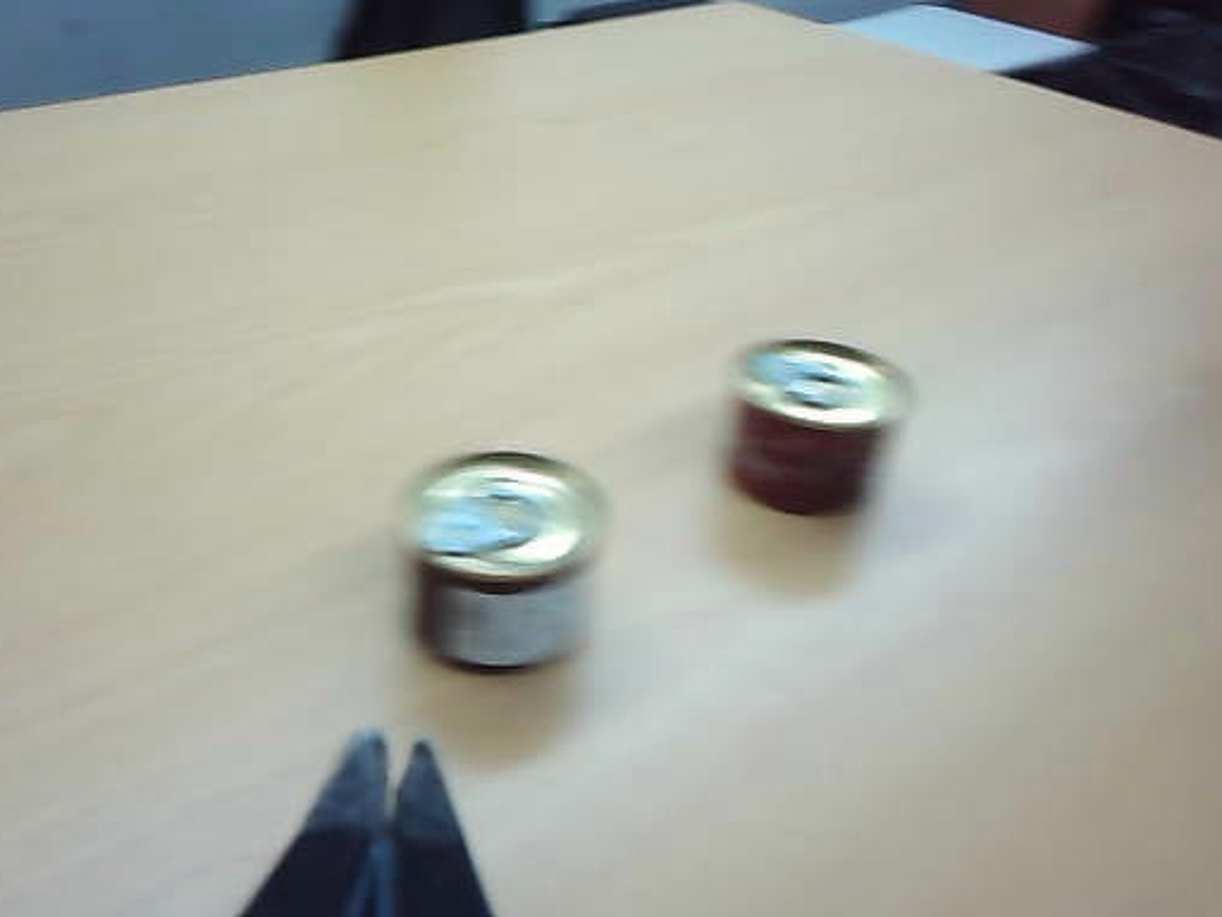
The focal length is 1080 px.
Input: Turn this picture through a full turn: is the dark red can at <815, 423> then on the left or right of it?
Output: Right
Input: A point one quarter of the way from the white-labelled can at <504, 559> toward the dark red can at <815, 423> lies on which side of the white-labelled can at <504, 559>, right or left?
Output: Right
